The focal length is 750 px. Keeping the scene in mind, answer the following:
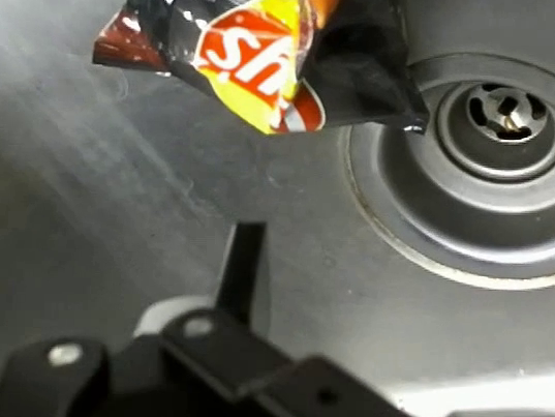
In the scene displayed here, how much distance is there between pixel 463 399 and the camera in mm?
371

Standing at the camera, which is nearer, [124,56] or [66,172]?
[124,56]

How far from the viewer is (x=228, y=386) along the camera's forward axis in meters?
0.099

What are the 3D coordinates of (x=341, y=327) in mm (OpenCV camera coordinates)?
(33, 60, 385)

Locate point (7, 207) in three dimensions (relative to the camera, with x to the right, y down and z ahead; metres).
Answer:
(-0.119, -0.001, 0.345)

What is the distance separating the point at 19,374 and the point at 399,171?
24.1 centimetres

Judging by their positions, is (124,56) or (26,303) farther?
(26,303)

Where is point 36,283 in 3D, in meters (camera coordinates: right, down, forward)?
(-0.107, 0.033, 0.348)

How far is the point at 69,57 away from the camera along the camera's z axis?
329 mm

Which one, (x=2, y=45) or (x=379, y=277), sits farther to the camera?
(x=379, y=277)

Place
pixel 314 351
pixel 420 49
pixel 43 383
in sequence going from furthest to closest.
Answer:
1. pixel 314 351
2. pixel 420 49
3. pixel 43 383

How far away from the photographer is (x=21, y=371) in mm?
107

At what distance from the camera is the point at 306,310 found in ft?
1.267

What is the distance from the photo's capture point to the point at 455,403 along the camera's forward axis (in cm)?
37.4

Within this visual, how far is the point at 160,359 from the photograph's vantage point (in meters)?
0.116

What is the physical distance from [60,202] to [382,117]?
174 mm

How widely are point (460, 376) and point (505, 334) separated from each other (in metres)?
0.039

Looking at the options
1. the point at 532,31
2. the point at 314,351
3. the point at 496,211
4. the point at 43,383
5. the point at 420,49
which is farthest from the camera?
the point at 314,351

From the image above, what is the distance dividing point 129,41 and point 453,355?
0.215m

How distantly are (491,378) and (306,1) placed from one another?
23.4 cm

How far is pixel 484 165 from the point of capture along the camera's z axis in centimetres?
33.0

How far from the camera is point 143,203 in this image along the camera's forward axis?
1.215 ft

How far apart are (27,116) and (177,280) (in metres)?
0.109
